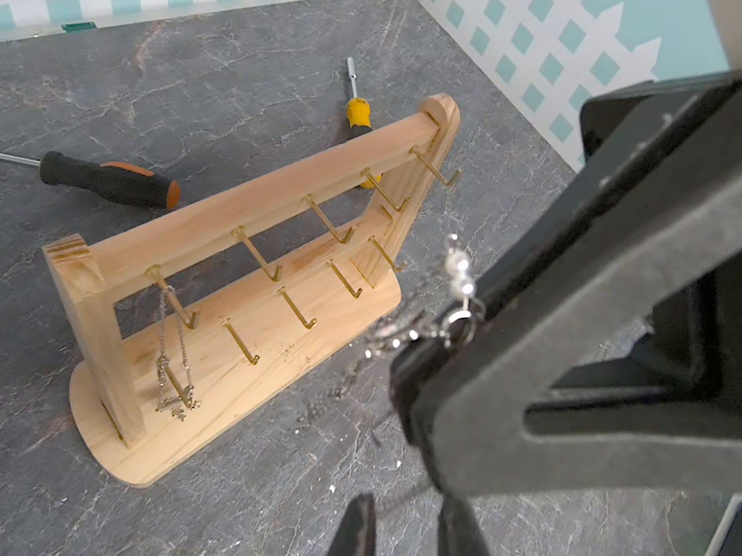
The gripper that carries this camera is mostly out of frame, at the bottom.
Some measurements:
Q1. How much more must the gripper move forward for its fingers to be level with the stand at (273,198) in m? Roughly is fine. Number only.
A1. 0.16

Q2. Is the stand at (273,198) on the left or right of the gripper as seen in the photo?
A2. left

